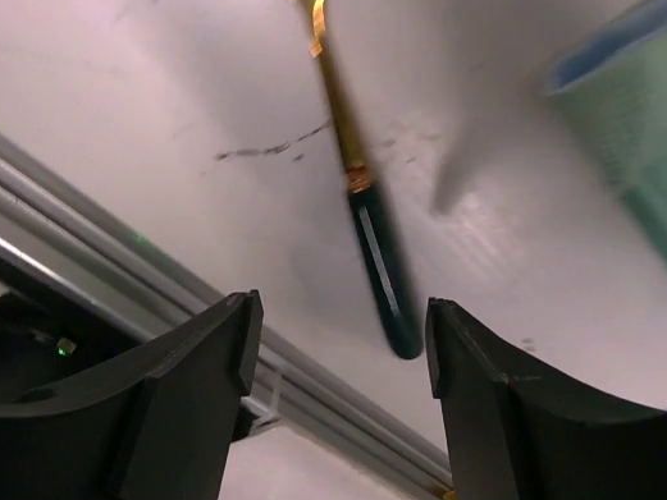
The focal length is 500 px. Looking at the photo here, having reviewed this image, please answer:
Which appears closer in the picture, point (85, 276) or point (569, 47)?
point (569, 47)

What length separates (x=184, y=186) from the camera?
17.0 centimetres

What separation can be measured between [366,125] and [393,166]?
0.050ft

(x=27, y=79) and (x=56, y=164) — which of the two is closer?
(x=27, y=79)

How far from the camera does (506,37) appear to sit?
0.119 meters

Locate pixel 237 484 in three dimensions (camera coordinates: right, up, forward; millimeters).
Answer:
(-61, -150, 324)

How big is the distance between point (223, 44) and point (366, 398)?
169mm

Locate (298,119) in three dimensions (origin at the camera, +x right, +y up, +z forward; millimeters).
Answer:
(-10, 37, 145)

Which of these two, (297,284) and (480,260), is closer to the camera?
(480,260)

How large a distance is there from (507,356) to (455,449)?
0.033 metres

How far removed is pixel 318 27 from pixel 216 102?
0.038 meters

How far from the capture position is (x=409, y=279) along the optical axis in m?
0.178

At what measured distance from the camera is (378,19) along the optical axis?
0.400 ft

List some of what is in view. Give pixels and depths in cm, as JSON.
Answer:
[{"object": "spoon", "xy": [334, 105], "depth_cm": 13.9}]

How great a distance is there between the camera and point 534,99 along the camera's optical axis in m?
0.127

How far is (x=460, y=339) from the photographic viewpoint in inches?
4.29

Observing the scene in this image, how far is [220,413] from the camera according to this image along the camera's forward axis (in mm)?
123

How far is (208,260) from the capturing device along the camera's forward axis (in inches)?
7.60
